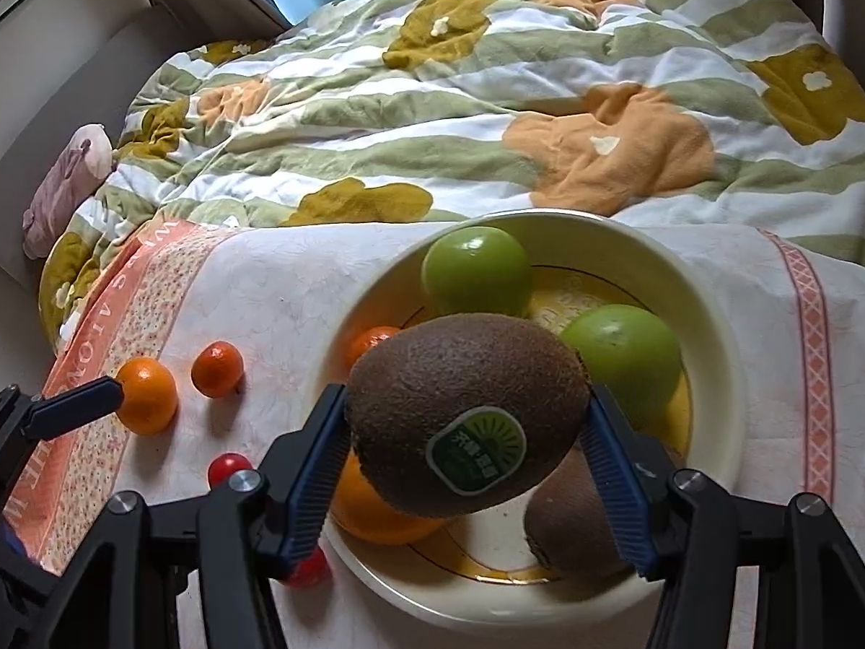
Which way, closer to the camera or farther from it, must the red tomato near (312, 570) be carried to arrive at the brown kiwi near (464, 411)? Return JSON.

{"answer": "closer"}

Hey, can you tell me if the brown kiwi is narrower than 10 cm? Return JSON.

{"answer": true}

Image question: is the brown kiwi up or down from the red tomato near (312, 570)? Return JSON.

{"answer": "up"}

Moving the brown kiwi toward the red tomato near (312, 570): is that a move to the left or to the right in this view? Return JSON.

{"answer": "left"}

